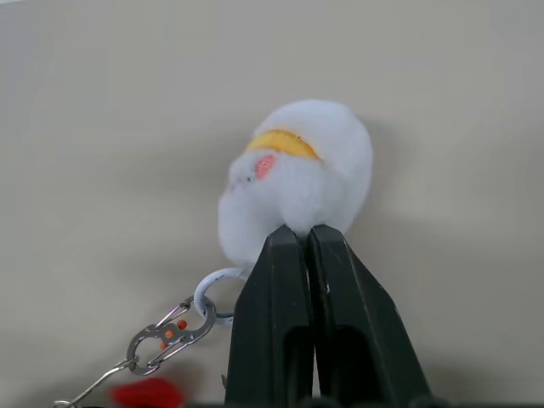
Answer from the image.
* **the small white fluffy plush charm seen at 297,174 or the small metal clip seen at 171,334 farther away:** the small metal clip
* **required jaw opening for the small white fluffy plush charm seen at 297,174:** 5.3 centimetres
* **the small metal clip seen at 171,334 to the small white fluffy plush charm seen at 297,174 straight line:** 7.5 centimetres
